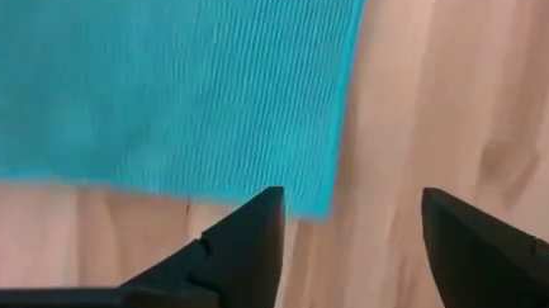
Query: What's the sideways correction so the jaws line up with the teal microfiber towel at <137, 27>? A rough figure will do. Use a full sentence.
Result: Seen from the wrist camera, the teal microfiber towel at <137, 27> is offset from the fingertips by 7 cm to the left.
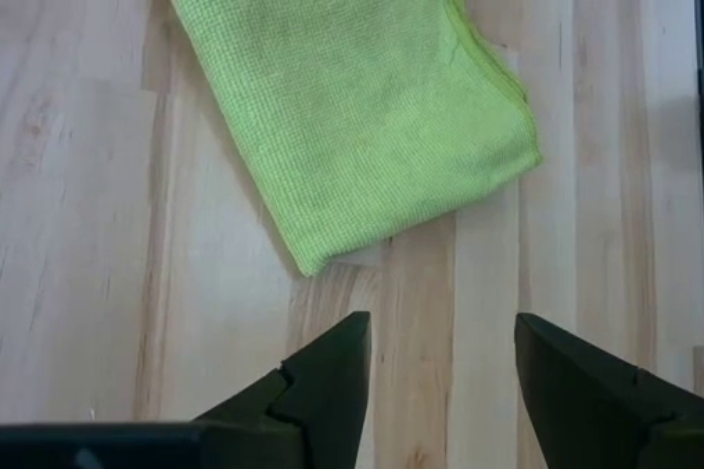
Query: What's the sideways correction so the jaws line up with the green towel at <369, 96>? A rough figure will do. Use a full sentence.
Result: Seen from the wrist camera, the green towel at <369, 96> is offset from the fingertips by 3 cm to the left.
